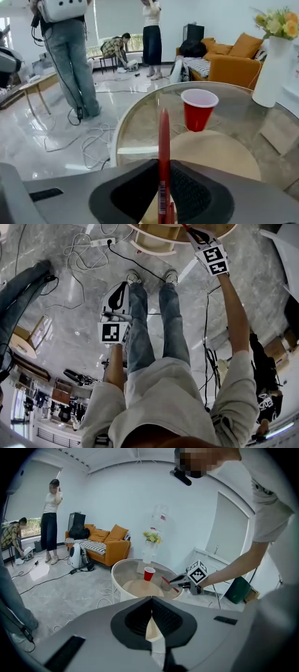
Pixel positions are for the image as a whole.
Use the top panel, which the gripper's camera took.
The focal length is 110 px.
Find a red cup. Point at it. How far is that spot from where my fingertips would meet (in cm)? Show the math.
Where the fingertips would meet: at (158, 157), depth ≈ 10.7 cm
Red cup: at (199, 108), depth ≈ 19.4 cm
Forward = object depth - fingertip depth = 19.4 - 10.7 = 8.7 cm
Right of the fingertips ≈ 6.8 cm
Down from the fingertips ≈ -4.7 cm
Distance = √(forward² + right² + down²) = √(8.7² + 6.8² + (-4.7)²) = 12.0 cm
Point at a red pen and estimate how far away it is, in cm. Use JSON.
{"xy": [164, 171], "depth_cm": 9.9}
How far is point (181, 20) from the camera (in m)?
2.443
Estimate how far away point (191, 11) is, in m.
2.309
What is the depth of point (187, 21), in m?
2.455
